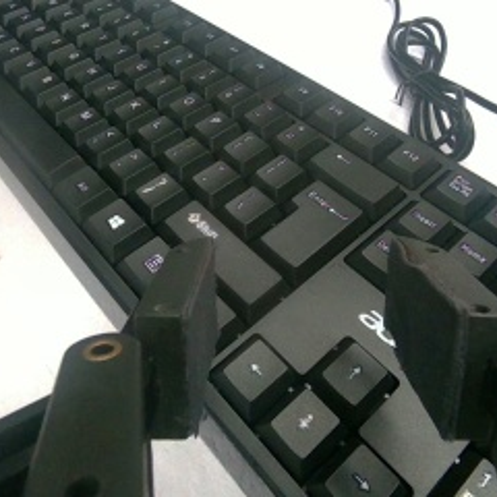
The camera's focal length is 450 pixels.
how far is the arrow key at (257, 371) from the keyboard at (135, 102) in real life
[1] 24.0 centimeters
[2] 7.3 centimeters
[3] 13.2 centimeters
3
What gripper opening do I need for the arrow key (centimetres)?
1.8 centimeters.
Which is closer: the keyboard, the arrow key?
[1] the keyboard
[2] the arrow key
2
